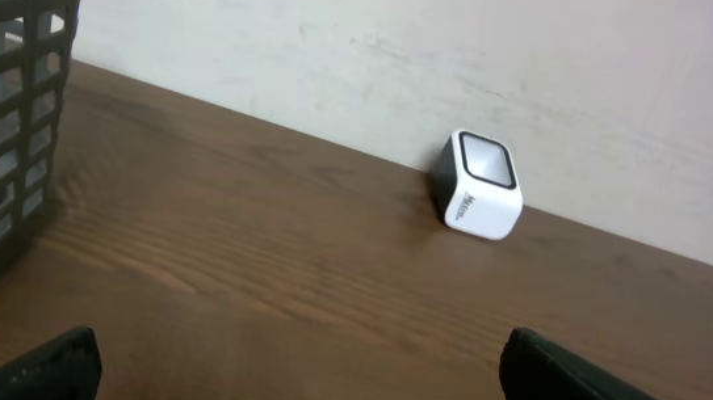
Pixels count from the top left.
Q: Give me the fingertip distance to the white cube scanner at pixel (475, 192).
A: ~17.2 in
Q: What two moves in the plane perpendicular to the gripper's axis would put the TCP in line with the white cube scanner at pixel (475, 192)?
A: right by 7.8 in, then down by 5.2 in
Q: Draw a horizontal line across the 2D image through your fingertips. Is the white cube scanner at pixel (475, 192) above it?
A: yes
